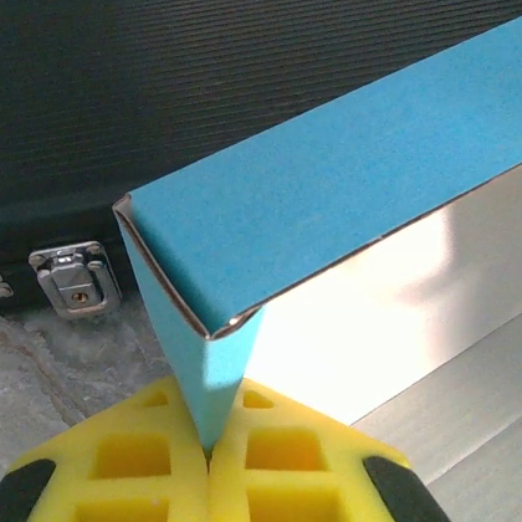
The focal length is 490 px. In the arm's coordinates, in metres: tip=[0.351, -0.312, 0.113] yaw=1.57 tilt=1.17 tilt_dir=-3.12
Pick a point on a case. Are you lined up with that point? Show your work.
Case: pixel (206, 62)
Spot straight below the gripper: (206, 407)
Gap right in the image: about -0.001 m
Gap up in the image: about 0.153 m
Image right, in the arm's axes = (cos(yaw), sin(yaw)) = (cos(1.57), sin(1.57)) = (0.001, 1.000)
Image up, in the arm's axes = (-sin(yaw), cos(yaw)) = (-1.000, 0.001)
Move = gap right * image right + gap up * image up = -0.001 * (0.001, 1.000) + 0.153 * (-1.000, 0.001) = (-0.153, -0.001) m
New position = tip + move = (0.351, -0.312) + (-0.153, -0.001) = (0.198, -0.313) m
Distance to move = sqrt((-0.153)^2 + (-0.001)^2) = 0.153 m
Lined up (within 0.02 m)? 0.153 >= 0.02, so no
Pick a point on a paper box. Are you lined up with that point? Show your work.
Paper box: pixel (356, 174)
Spot straight below the gripper: (206, 407)
Gap right in the image: about 0.024 m
Gap up in the image: about 0.017 m
Image right, in the arm's axes = (cos(yaw), sin(yaw)) = (cos(1.57), sin(1.57)) = (0.001, 1.000)
Image up, in the arm's axes = (-sin(yaw), cos(yaw)) = (-1.000, 0.001)
Move = gap right * image right + gap up * image up = 0.024 * (0.001, 1.000) + 0.017 * (-1.000, 0.001) = (-0.017, 0.024) m
New position = tip + move = (0.351, -0.312) + (-0.017, 0.024) = (0.334, -0.288) m
Distance to move = sqrt((-0.017)^2 + 0.024^2) = 0.029 m
Lined up (within 0.02 m)? 0.029 >= 0.02, so no
